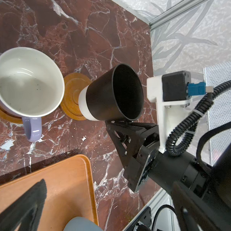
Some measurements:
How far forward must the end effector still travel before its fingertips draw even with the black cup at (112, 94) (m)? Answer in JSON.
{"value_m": 0.12}
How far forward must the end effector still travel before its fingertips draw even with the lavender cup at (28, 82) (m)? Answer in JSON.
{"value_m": 0.19}
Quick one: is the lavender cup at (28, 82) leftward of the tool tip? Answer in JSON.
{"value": true}
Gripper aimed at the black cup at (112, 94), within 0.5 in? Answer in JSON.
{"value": false}
